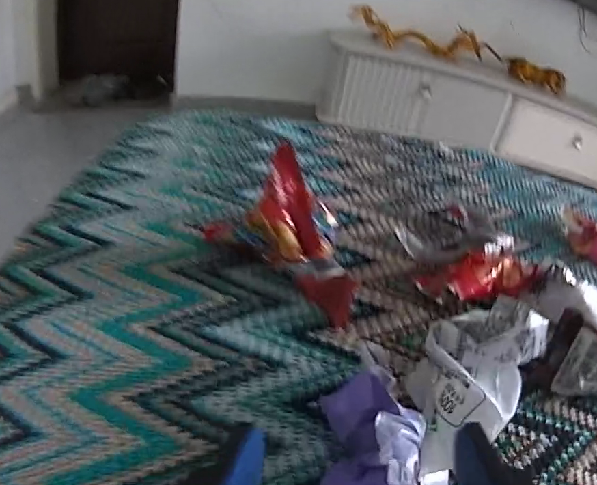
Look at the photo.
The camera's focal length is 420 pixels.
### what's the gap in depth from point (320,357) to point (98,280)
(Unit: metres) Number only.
0.030

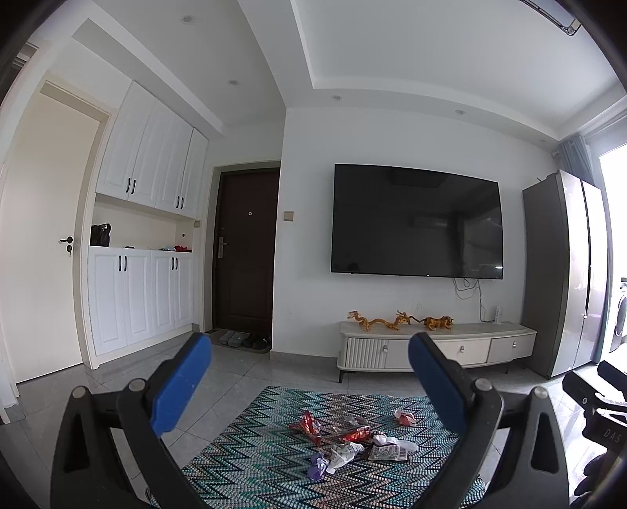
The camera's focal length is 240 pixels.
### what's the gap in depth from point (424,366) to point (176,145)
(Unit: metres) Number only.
1.942

